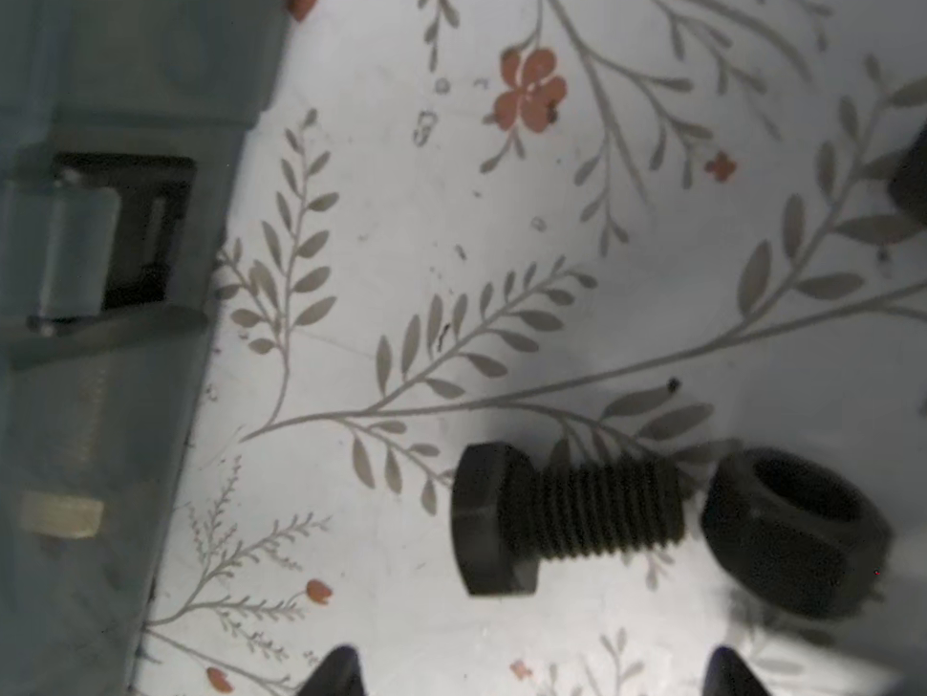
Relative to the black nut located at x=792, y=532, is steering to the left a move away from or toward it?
away from
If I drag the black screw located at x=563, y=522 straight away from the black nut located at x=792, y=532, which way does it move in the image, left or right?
left
